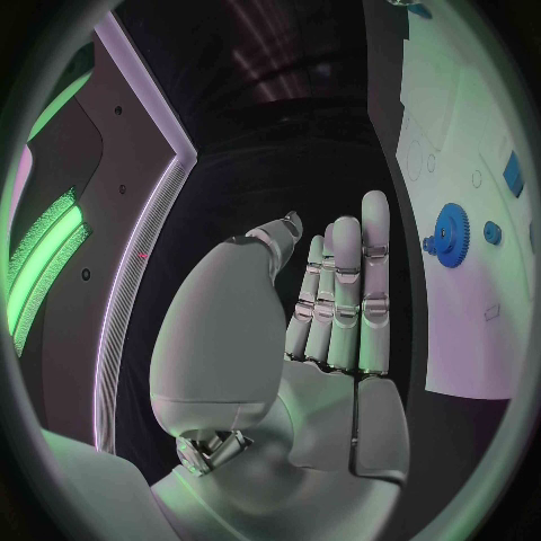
Which one is more distant from the lens: point (178, 215) or point (348, 178)? Answer: point (178, 215)
Say the depth of point (280, 145). (in centimeters) Answer: 97.2
Calculate the distance from point (348, 178) to point (280, 145). (in centimeters) Answer: 54.5
